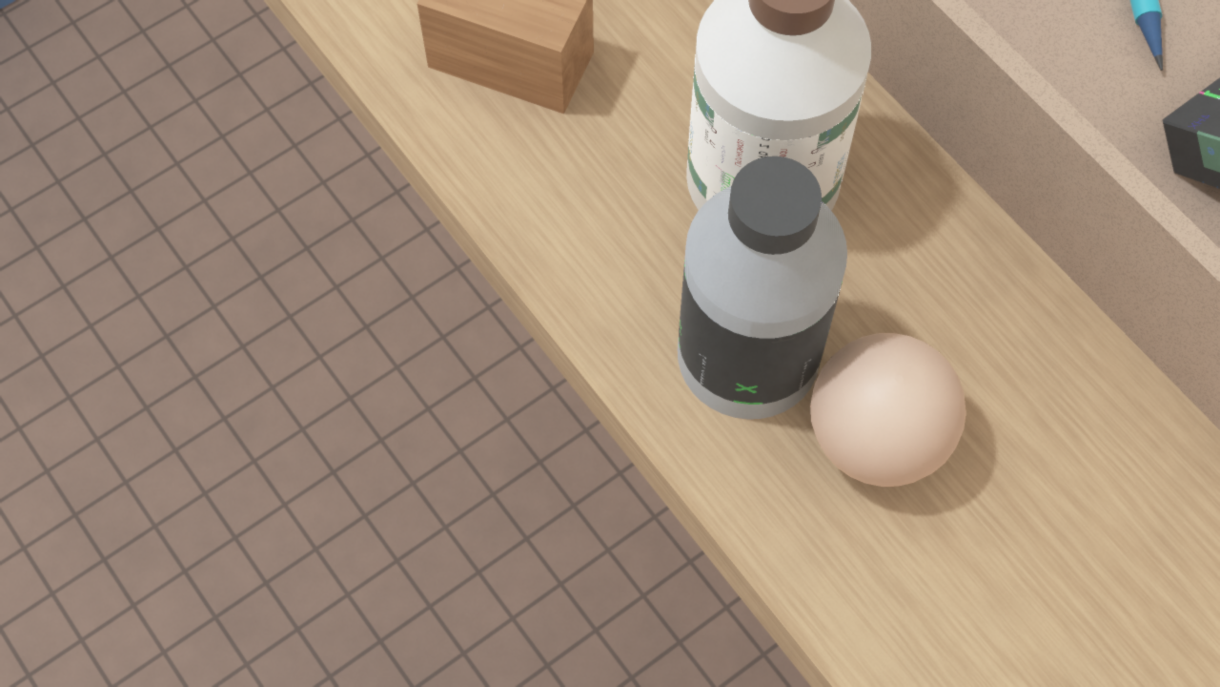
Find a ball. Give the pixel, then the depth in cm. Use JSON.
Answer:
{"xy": [887, 409], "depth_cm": 61.2}

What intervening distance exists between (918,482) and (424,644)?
928 mm

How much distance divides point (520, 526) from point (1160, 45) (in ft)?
3.076

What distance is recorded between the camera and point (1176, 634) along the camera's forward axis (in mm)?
633

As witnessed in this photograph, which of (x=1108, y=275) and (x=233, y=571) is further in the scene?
(x=233, y=571)

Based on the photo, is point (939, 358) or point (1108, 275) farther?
point (1108, 275)

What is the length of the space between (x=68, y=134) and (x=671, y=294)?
1204 millimetres

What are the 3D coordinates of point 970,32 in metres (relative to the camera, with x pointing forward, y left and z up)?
(0.654, -0.136, 0.117)

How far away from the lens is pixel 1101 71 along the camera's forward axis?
0.732 metres

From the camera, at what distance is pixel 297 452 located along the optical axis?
159.3 centimetres

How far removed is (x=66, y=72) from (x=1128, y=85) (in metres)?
1.305

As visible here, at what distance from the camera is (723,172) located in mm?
662

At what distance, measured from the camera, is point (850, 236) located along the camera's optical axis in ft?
2.305

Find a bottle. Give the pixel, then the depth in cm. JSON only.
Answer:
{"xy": [760, 290], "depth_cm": 58.3}

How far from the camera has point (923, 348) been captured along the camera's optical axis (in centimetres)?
62.6

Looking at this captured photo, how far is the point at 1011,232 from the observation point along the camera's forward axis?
27.68 inches

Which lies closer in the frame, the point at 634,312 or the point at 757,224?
the point at 757,224

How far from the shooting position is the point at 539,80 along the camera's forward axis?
0.710m

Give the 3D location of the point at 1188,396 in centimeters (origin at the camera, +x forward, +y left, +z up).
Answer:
(67.2, -22.5, -2.1)
